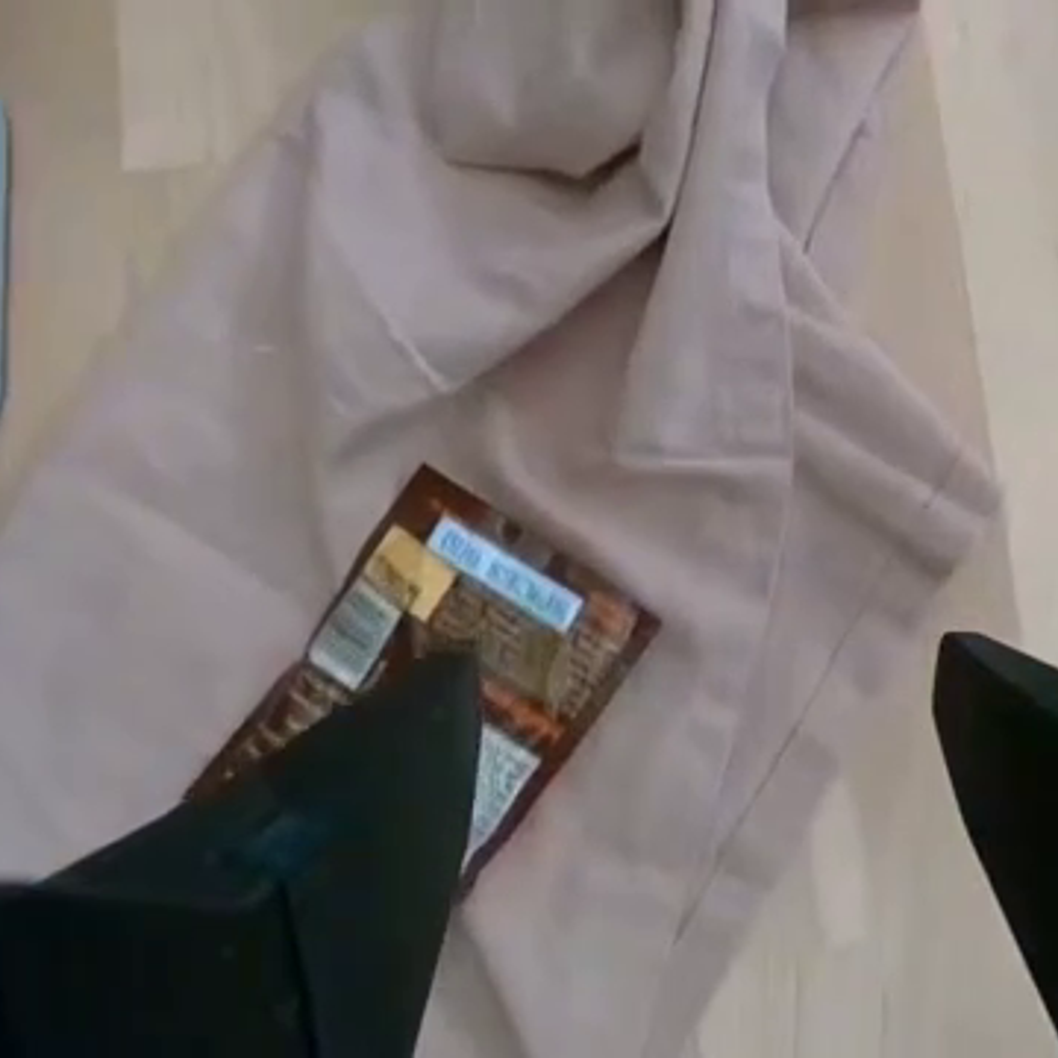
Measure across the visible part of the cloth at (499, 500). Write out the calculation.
Actual size: about 22.4 cm
Opposite edges: (161, 294), (854, 716)
Size in pixels = sqrt((854 - 161)^2 + (716 - 294)^2) = 811 px
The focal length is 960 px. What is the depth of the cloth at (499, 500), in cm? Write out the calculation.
Distance from the camera = focal length * actual size / size in pixels = 960 * 22.4 / 811 = 26.5 cm
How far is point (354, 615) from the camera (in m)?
0.246
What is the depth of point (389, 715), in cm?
8.5
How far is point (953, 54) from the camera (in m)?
0.272
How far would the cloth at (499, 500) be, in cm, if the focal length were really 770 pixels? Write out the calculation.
Distance from the camera = focal length * actual size / size in pixels = 770 * 22.4 / 811 = 21.3 cm
